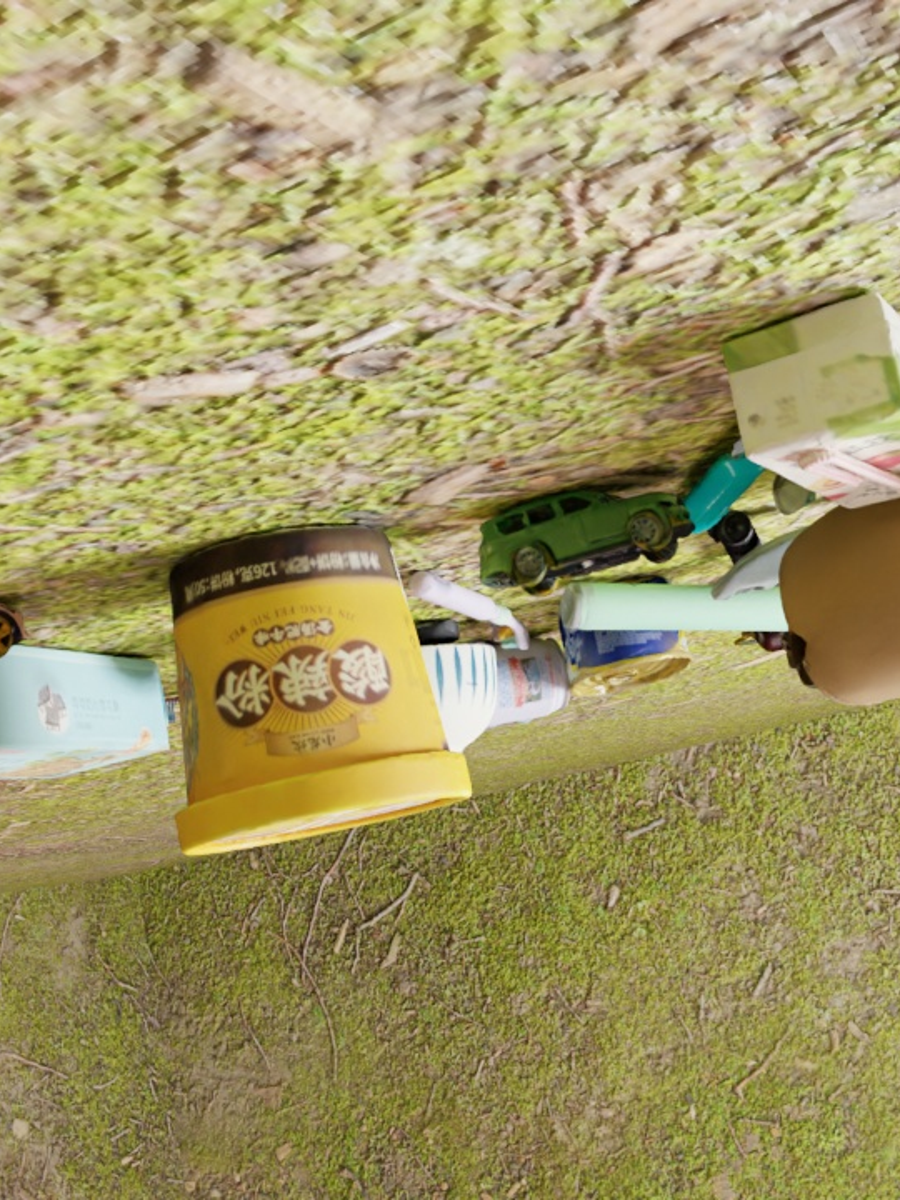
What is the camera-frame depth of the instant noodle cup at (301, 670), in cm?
62.4
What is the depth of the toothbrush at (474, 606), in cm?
80.6
